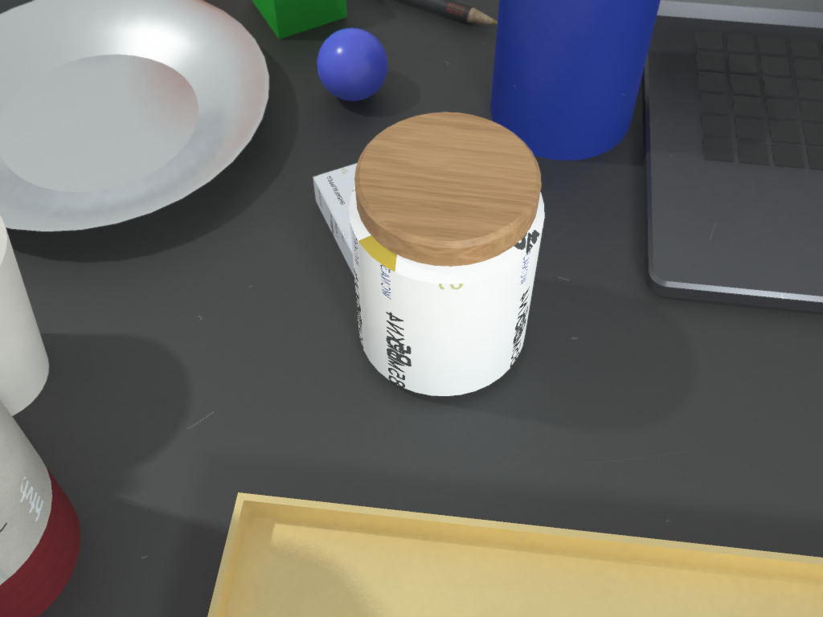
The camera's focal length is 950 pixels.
I'd like the distance from the camera to the ball near (352, 64). (in millimeters)
Approximately 539 mm.
Estimate the real-world distance between the ball near (352, 64) and the plate near (120, 107). (in millimeters)
Approximately 142 mm.
Give me the range from the camera to the plate near (120, 107). (in millimeters)
Approximately 563 mm.
Taking 800 mm as the threshold, is the point at (137, 169) beyond it from the camera? Reply YES or NO.
NO.
Checking: how far is the jar near (444, 251) from my camera right now? (in millimeters)
Approximately 363 mm.
Less than 800 mm between the lens and the point at (409, 219)? Reply YES or NO.
YES.
Which is farther from the spot the photo was taken from, the point at (200, 112) or the point at (262, 584)?
The point at (200, 112).
Quick one: depth of the point at (432, 369)? (in millimeters)
Approximately 425 mm.
